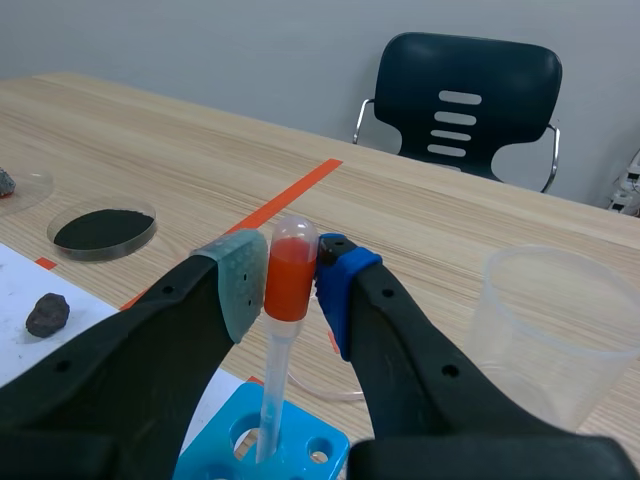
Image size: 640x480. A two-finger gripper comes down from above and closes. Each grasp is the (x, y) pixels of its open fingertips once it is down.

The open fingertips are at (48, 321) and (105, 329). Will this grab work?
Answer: No

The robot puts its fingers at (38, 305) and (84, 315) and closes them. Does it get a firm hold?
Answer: Yes

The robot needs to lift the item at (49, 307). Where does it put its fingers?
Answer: [[22, 317], [80, 324]]

